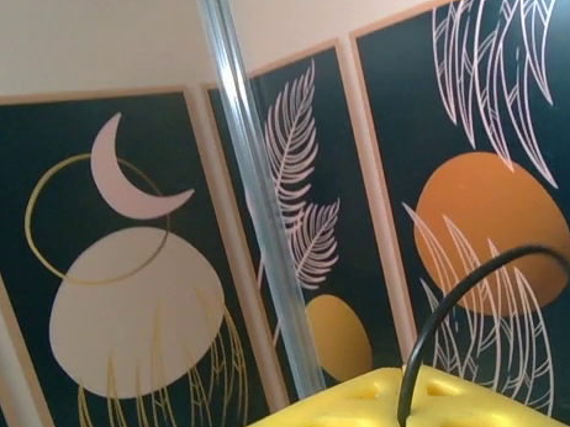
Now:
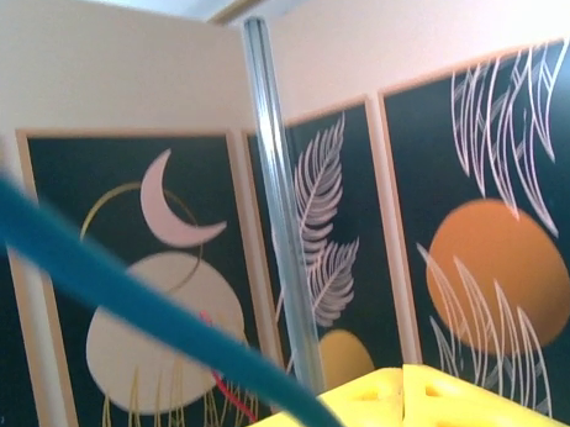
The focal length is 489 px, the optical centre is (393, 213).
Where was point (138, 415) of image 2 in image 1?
[118, 400]
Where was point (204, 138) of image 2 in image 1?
[159, 97]
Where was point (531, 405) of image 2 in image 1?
[530, 369]
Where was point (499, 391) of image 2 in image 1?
[496, 357]
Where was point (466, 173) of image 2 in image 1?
[453, 122]
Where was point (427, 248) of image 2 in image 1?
[413, 207]
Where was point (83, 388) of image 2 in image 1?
[51, 377]
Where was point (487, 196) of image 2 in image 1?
[478, 148]
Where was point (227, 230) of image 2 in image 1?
[195, 197]
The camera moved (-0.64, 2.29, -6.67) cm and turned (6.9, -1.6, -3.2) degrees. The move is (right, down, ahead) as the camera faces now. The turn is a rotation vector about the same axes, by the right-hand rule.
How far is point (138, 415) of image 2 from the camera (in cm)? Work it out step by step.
Match in image 1: (118, 400)
Lens distortion: small
Without the rotation = (118, 400) rotated by (-6.9, 1.6, 3.2) degrees = (110, 451)
Disparity in y = 451 - 415 = 36 px
Pixels from centre = 451 - 213 = 238 px
Depth = (focal length * move down - pixels from centre * move ahead) / disparity = (489 * 2.29 - 238 * (-6.67)) / 36 = (1119.81 - (-1587.46)) / 36 = 2707.27 / 36 = 75.2 cm
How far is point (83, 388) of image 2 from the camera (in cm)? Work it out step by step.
Match in image 1: (51, 377)
Lens distortion: small
Without the rotation = (51, 377) rotated by (-6.9, 1.6, 3.2) degrees = (45, 422)
Disparity in x = 45 - 83 = -38 px
Pixels from centre = 45 - 393 = -348 px
Depth = (focal length * move right - pixels from centre * move ahead) / disparity = (489 * (-0.64) - (-348) * (-6.67)) / (-38) = (-312.96 - 2321.16) / (-38) = -2634.12 / (-38) = 69.3 cm
